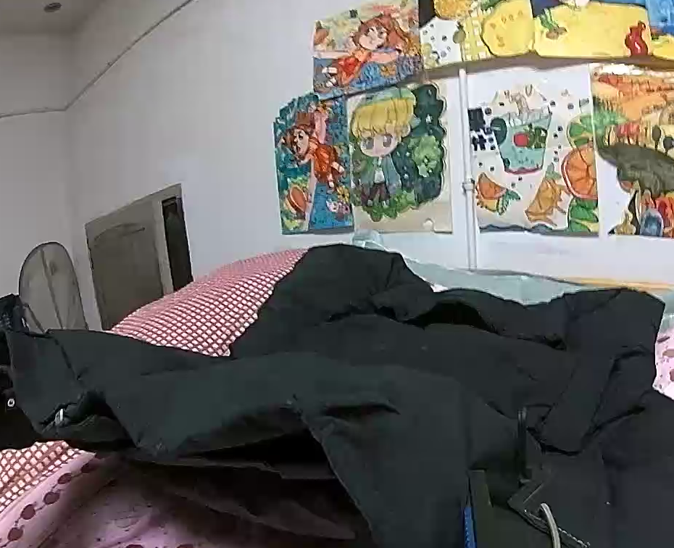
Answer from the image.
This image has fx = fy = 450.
- What's the camera depth reading for the wall near column 533, row 76 (inches)?
= 32.0
- Does point column 141, row 218 or point column 522, row 140 sit farther from the camera?
= point column 141, row 218
